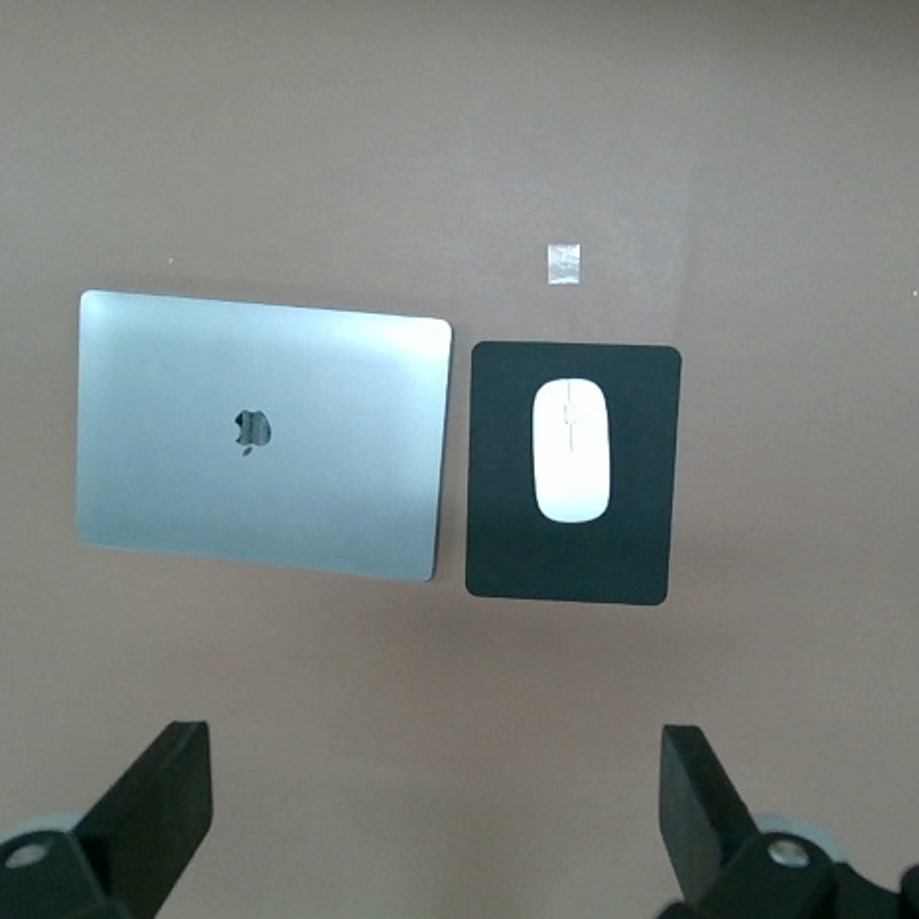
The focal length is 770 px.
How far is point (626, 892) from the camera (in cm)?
64.9
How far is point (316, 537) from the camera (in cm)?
62.0
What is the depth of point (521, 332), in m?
0.60
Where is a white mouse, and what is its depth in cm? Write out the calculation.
Location: (568, 407)
Opposite edges: (568, 379), (573, 521)
Size in pixels = √((573 − 568)² + (521 − 379)²) = 142 px
Physical size ≈ 11.3 cm
Depth = focal length × physical size ÷ size in pixels = 770 × 11.3 ÷ 142 = 61.3 cm
